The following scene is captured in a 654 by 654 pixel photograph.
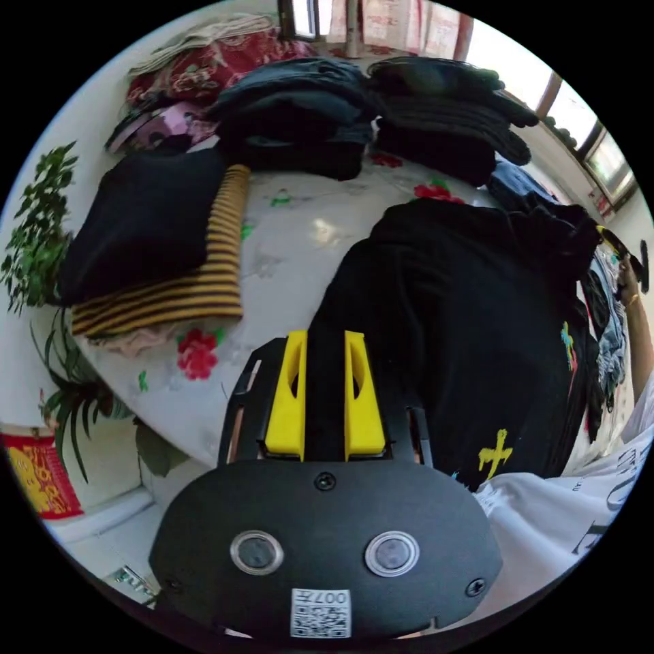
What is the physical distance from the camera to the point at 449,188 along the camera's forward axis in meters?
0.305

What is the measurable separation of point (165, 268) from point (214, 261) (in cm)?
6.1

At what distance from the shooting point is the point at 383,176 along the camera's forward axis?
0.304 m

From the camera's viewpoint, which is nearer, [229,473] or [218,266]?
[229,473]

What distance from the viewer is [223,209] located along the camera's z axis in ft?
0.703

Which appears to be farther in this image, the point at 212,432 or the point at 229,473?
the point at 212,432

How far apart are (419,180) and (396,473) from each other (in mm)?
483

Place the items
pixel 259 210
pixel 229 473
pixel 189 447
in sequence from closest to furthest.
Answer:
pixel 229 473
pixel 189 447
pixel 259 210

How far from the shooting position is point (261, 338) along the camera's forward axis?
0.782ft

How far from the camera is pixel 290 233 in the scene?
0.270 meters

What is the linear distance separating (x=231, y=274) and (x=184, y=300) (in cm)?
6.7

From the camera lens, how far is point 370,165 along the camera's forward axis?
0.312 m

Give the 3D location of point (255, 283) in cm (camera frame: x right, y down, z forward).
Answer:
(-10.3, -6.8, 25.3)

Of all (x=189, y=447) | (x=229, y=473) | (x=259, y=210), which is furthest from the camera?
(x=259, y=210)

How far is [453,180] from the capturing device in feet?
1.028

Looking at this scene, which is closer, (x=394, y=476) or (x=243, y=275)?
(x=394, y=476)

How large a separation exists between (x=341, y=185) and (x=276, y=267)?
0.680ft

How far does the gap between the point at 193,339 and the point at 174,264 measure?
11.2 centimetres

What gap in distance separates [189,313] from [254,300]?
0.088 meters

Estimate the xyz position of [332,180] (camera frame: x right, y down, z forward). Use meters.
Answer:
(0.008, -0.288, 0.298)

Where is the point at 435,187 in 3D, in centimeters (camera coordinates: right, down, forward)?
(23.0, -31.2, 30.3)

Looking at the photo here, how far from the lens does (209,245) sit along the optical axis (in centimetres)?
19.8

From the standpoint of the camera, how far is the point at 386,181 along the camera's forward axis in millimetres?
301
